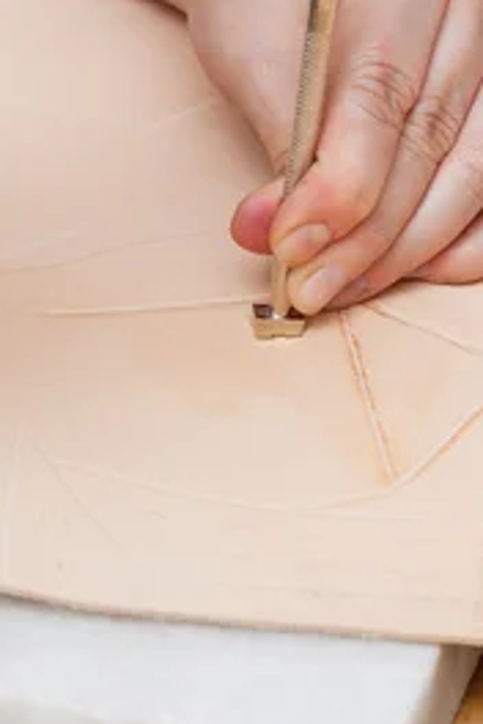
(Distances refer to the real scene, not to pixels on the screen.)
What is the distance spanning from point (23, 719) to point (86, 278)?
0.23 metres

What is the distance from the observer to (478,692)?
90 centimetres

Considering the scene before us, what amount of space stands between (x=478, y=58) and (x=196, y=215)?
0.47 ft

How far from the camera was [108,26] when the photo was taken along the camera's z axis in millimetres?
1156

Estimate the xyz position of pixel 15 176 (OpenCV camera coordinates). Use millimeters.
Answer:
(-104, -85, 1070)

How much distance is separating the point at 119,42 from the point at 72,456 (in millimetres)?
294

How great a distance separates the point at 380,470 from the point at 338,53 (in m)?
0.20

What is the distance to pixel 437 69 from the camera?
39.7 inches

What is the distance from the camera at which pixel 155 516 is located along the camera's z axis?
0.90 metres

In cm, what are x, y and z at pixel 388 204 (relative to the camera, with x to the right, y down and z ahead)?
(6, -7, 98)

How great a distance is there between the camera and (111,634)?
880 millimetres

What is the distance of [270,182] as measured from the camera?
104 cm

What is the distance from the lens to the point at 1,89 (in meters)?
1.12

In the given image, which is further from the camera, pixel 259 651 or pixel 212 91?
pixel 212 91

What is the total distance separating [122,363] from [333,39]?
0.56ft

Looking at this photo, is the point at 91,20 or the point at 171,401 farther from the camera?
the point at 91,20

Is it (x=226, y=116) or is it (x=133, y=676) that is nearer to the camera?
(x=133, y=676)

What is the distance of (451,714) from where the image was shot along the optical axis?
2.91ft

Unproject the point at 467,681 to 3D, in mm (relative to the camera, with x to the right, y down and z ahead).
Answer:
(87, 123, 900)

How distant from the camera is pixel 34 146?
1.09 m

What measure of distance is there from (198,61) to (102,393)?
0.23m
